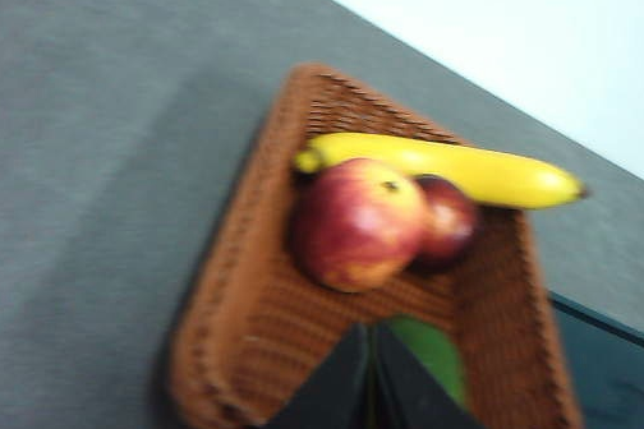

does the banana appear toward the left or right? right
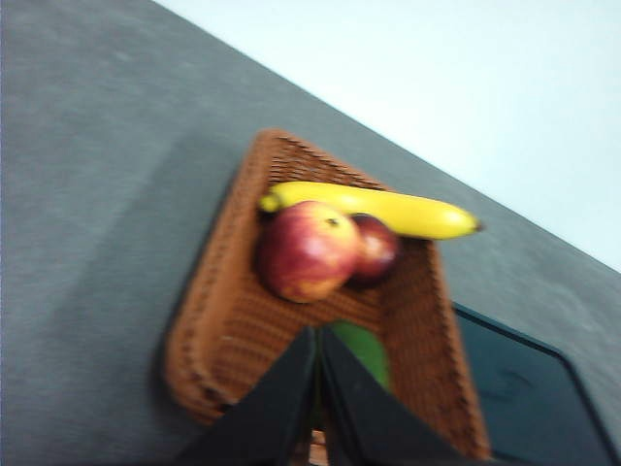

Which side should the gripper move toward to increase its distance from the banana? left
